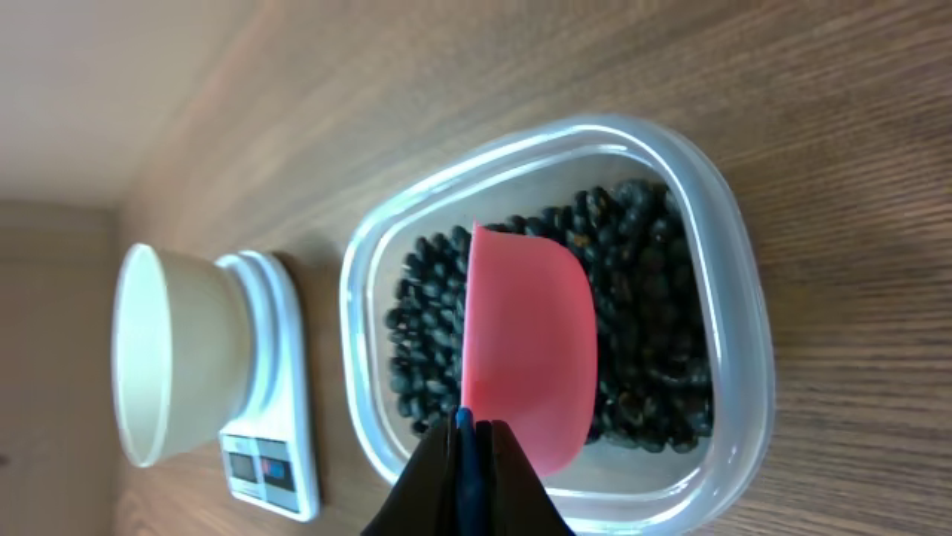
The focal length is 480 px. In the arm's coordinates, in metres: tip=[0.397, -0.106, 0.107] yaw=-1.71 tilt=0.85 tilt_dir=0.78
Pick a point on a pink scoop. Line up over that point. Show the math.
Pink scoop: pixel (519, 343)
Going straight down, the gripper lands at: (561, 412)
Offset right in the picture ≈ -0.008 m
Offset up in the picture ≈ 0.017 m
Picture right, in the arm's axes = (cos(yaw), sin(yaw)) = (cos(-1.71), sin(-1.71)) = (-0.139, -0.990)
Picture up, in the arm's axes = (-sin(yaw), cos(yaw)) = (0.990, -0.139)
Move = offset right · picture right + offset up · picture up = -0.008 · (-0.139, -0.990) + 0.017 · (0.990, -0.139) = (0.018, 0.006) m
New position = tip + move = (0.397, -0.106) + (0.018, 0.006) = (0.415, -0.100) m
Distance to move = √(0.018² + 0.006²) = 0.019 m
Lined up already (within 0.02 m)? 0.019 < 0.02, so yes
